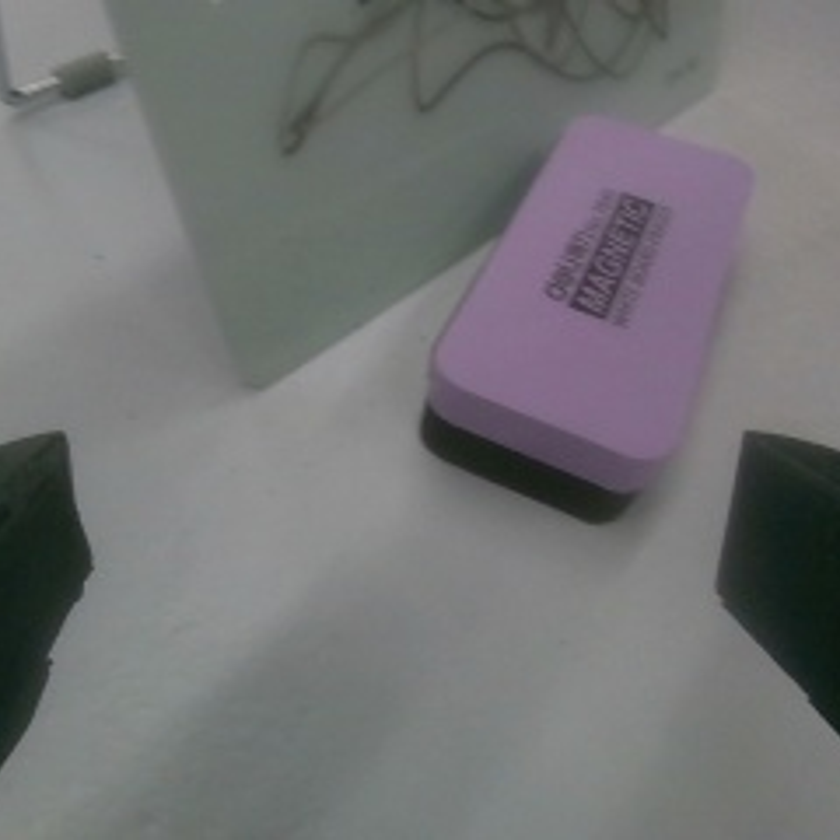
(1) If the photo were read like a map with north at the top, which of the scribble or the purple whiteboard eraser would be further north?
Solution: the scribble
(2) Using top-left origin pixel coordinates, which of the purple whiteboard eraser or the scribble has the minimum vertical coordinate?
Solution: the scribble
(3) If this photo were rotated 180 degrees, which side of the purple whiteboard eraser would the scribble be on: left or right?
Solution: right
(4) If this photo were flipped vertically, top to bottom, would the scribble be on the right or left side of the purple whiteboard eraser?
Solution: left
